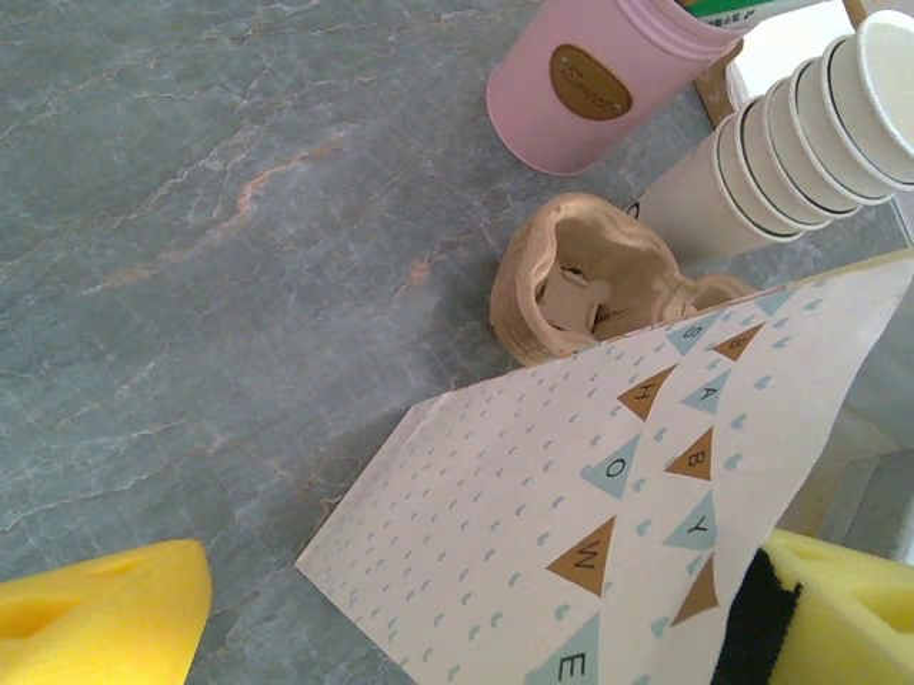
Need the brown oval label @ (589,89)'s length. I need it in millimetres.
56 millimetres

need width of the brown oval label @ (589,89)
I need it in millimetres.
33 millimetres

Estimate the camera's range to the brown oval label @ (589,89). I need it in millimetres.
340 millimetres

